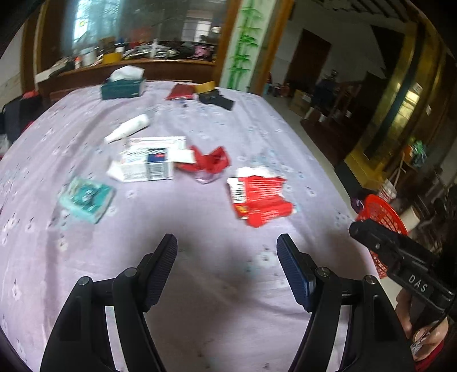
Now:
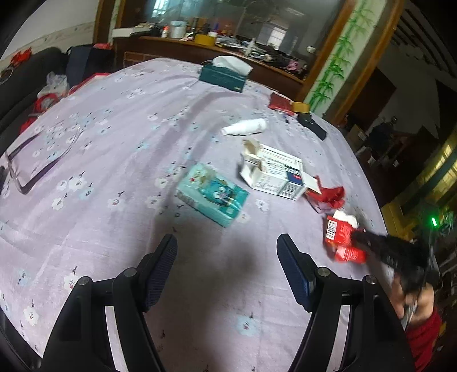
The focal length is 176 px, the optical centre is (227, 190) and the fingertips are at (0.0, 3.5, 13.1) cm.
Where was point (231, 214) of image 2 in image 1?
[91, 210]
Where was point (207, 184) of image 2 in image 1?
[78, 192]
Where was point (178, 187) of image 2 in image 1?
[59, 201]
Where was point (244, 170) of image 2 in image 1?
[112, 169]
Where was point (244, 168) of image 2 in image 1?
[112, 167]
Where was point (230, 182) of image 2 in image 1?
[98, 183]
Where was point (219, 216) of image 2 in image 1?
[82, 215]
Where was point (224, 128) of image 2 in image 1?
[106, 137]
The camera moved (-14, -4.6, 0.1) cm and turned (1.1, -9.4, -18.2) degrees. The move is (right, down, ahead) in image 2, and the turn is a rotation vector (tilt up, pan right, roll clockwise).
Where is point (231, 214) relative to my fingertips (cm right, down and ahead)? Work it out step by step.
In image 1: (91, 210)
Lens distortion: too large to triangulate
Depth by eye ~ 19.1 cm
Right of the camera = (x - centre x) * depth / focal length = (231 - 227) * 19.1 / 176 = 0.4 cm
Down from the camera = (y - centre y) * depth / focal length = (214 - 190) * 19.1 / 176 = 2.6 cm
From the fingertips = (right, down, depth) - fingertips = (0.4, 2.6, 19.1) - (0.0, 3.5, 13.1) = (0.4, -0.9, 6.0) cm
Is that point where the fingertips would close? no
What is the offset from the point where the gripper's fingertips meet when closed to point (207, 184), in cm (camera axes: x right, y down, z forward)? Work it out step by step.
In image 1: (78, 192)
Lens distortion: too large to triangulate
Depth by eye ~ 20.6 cm
Right of the camera = (x - centre x) * depth / focal length = (207 - 227) * 20.6 / 176 = -2.3 cm
Down from the camera = (y - centre y) * depth / focal length = (184 - 190) * 20.6 / 176 = -0.7 cm
From the fingertips = (right, down, depth) - fingertips = (-2.3, -0.7, 20.6) - (0.0, 3.5, 13.1) = (-2.3, -4.2, 7.5) cm
Is that point where the fingertips would close? no
